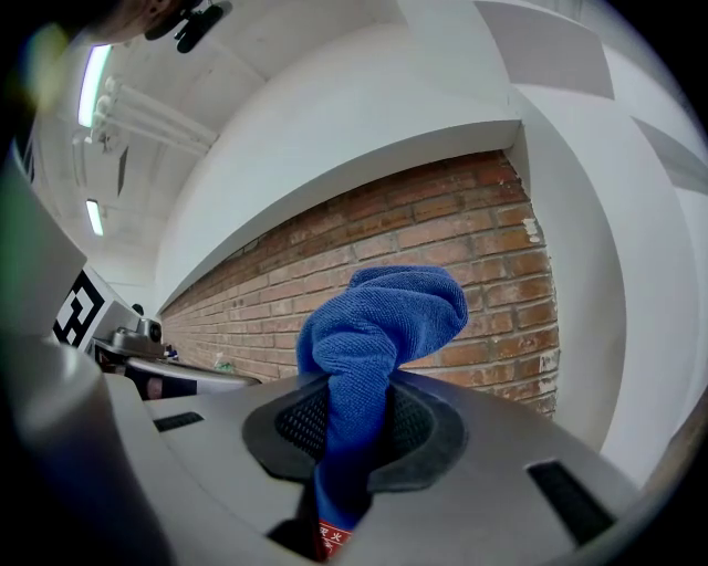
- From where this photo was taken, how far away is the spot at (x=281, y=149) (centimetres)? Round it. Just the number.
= 44
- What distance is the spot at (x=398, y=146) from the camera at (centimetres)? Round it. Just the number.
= 29
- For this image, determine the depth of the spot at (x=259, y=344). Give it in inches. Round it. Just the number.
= 24
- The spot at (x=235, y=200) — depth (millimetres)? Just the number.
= 535
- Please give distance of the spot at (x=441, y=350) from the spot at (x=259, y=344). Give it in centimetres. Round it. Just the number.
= 66
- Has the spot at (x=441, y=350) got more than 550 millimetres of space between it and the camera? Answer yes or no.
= no
